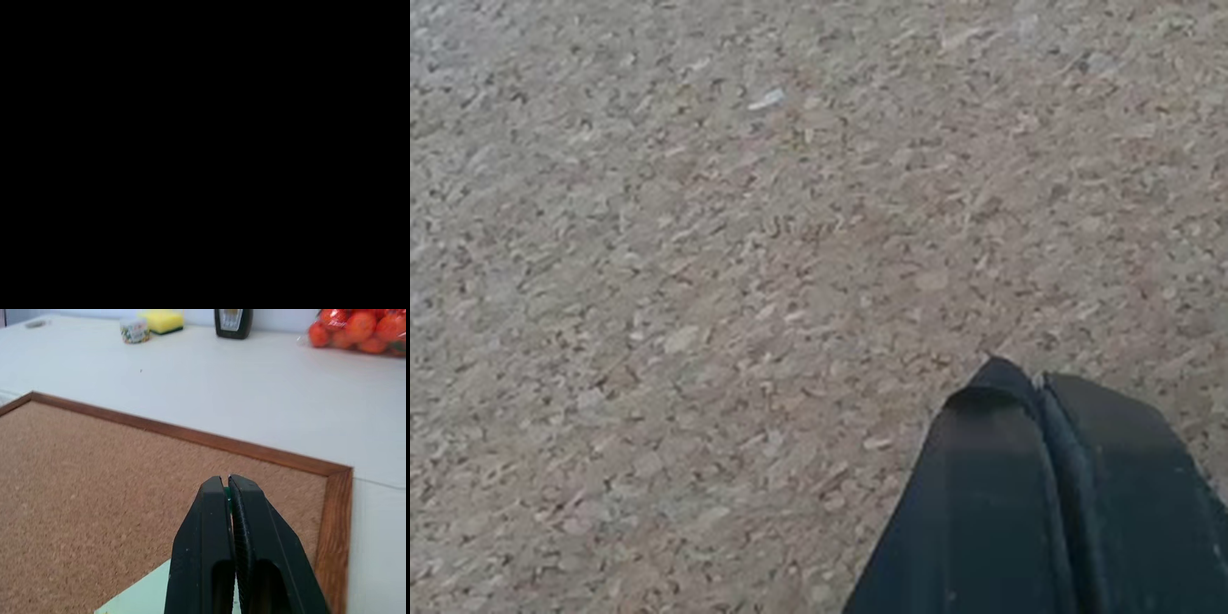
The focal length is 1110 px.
- which is nearer, pixel (792, 564) or pixel (1129, 111)
= pixel (792, 564)
- Depth to pixel (887, 332), please. [cm]
= 11.3
- Please give distance of pixel (792, 564) from pixel (887, 332). [cm]
= 2.6
- camera to pixel (1083, 287) distance pls
[cm]
= 11.1
- Find the distance between pixel (935, 301) and the camera. [cm]
= 11.4
- How far from the camera would you say pixel (1187, 118) is? [cm]
= 12.0
